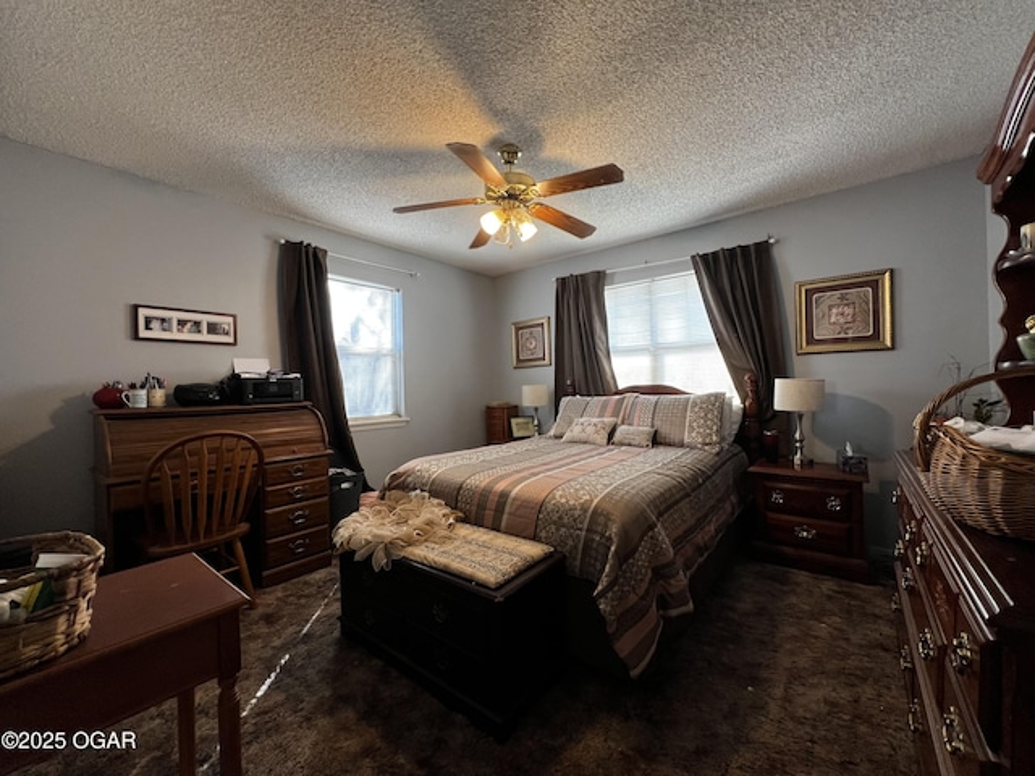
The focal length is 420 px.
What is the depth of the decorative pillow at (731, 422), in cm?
313.9
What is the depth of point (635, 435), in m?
3.086
